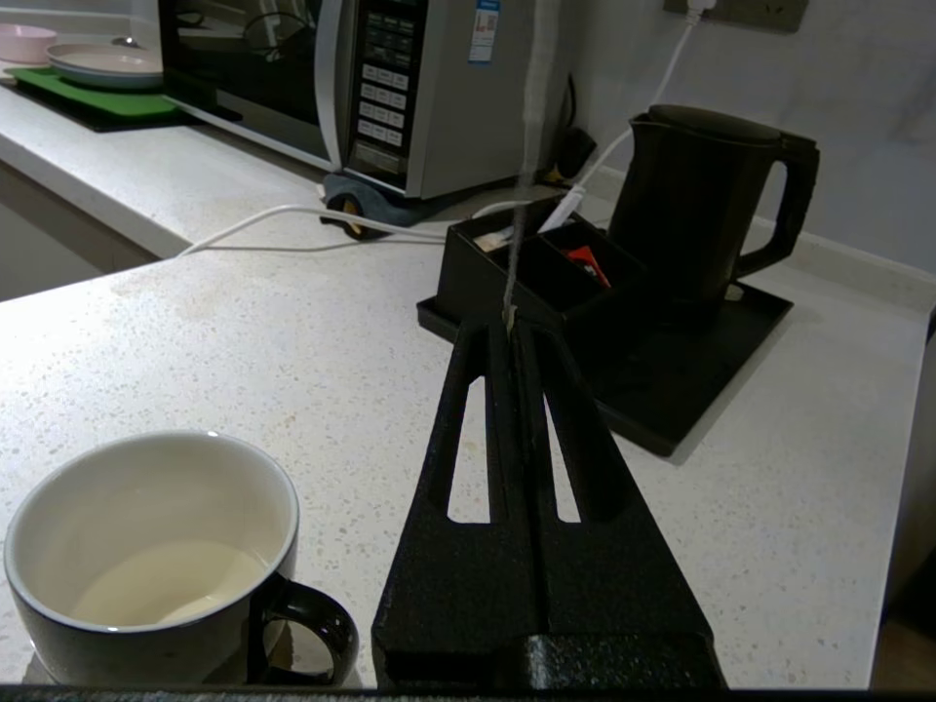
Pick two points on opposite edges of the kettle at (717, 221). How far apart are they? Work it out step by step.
Actual size ≈ 18.0 cm
Endpoints: (617, 201), (796, 238)
Apparent size = √((796 - 617)² + (238 - 201)²) = 183 px
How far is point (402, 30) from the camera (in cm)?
64.6
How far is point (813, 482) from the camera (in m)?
0.457
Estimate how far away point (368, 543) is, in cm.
34.5
